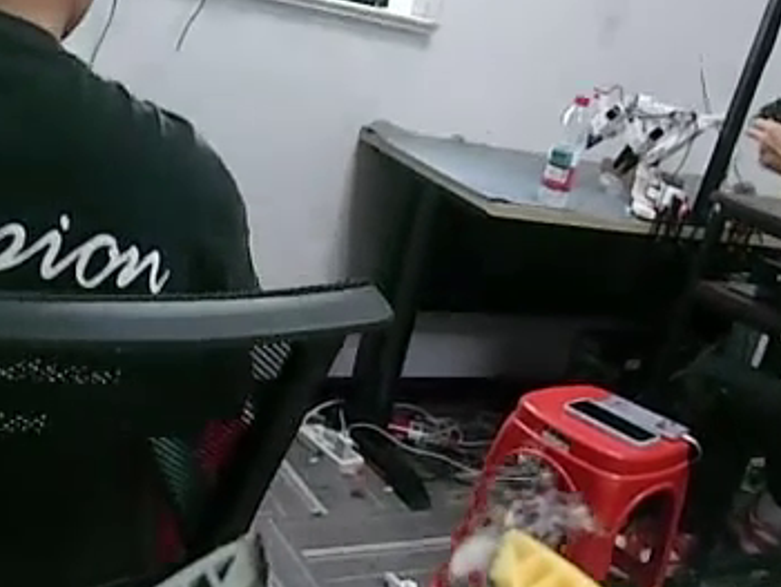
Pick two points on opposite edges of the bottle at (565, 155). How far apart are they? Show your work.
Physical size ≈ 21.7 cm
Endpoints: (550, 207), (583, 96)
Size in pixels = √((583 − 550)² + (207 − 96)²) = 116 px
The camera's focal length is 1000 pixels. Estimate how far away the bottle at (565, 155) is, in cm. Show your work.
Depth = focal length × physical size / size in pixels = 1000 × 21.7 / 116 = 187.1 cm
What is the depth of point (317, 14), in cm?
205.6
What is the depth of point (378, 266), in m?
2.33
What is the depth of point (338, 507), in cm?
202.2
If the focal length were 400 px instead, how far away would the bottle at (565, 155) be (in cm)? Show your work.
Depth = focal length × physical size / size in pixels = 400 × 21.7 / 116 = 74.8 cm
